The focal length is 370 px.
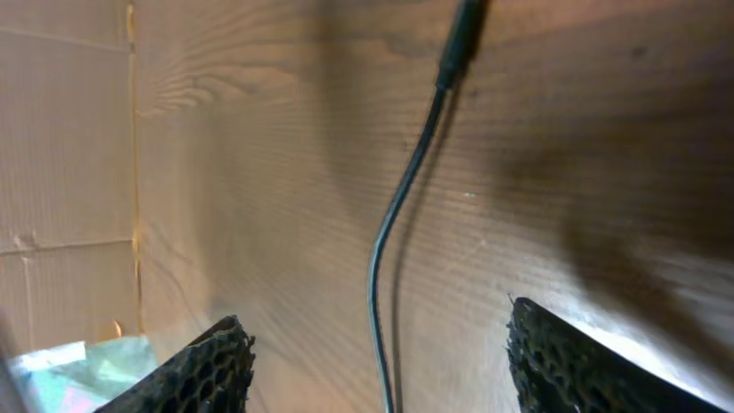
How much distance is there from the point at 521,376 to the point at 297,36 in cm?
21.5

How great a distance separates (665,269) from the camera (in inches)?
3.53

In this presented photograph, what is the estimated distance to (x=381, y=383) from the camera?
172mm

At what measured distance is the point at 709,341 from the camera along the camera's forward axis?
0.275 feet

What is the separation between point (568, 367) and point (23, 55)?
912mm

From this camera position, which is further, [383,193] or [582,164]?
[383,193]

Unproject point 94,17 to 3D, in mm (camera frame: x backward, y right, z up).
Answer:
(-707, -516, 359)

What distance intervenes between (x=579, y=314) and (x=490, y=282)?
0.096 feet

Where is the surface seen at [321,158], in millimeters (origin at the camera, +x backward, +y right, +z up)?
(-210, -23, 26)

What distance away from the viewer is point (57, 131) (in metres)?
0.694

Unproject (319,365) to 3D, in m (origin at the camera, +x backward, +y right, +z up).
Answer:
(-0.223, -0.026, -0.096)

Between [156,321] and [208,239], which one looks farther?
[156,321]

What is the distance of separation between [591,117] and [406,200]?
2.97 inches

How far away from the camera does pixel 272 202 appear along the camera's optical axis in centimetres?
26.3

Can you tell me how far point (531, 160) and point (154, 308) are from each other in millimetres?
753

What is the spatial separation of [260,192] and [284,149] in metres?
0.049

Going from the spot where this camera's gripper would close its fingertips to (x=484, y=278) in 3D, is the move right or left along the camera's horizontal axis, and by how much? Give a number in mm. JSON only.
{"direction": "right", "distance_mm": 42}

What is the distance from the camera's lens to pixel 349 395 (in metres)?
0.199

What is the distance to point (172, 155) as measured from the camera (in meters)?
0.500

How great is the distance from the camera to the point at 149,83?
2.008ft

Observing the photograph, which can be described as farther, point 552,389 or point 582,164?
point 582,164

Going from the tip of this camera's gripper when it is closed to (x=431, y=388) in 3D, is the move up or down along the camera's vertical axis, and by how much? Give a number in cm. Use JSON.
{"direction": "down", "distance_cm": 4.0}

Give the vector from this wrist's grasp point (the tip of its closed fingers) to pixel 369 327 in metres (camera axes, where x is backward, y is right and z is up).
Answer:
(-0.088, 0.003, -0.025)

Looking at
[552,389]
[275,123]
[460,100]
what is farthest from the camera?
[275,123]

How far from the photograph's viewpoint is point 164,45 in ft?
1.686

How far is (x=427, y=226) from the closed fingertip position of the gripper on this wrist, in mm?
66

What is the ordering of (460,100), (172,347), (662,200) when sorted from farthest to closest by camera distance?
(172,347), (460,100), (662,200)
